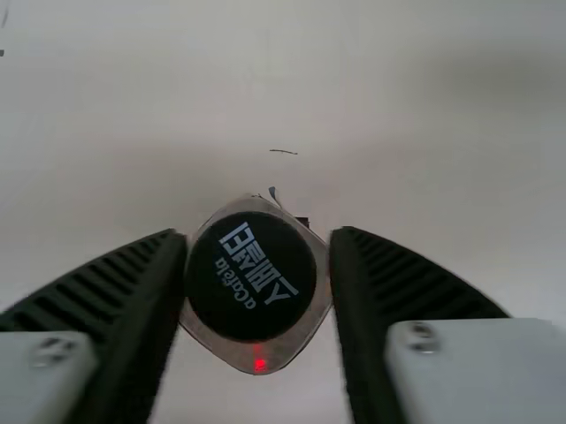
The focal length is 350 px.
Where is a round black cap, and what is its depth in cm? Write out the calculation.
Position in the image: (250, 283)
Edge pixels: (242, 341), (260, 212)
Span in the image = sqrt((260 - 242)**2 + (341 - 212)**2) = 130 px
Real span ~ 4.0 cm
Distance from the camera = focal length * real span / span in the image = 350 * 4.0 / 130 = 10.8 cm
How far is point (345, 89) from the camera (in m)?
0.296
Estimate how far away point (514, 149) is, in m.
0.290
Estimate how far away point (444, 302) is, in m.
0.084
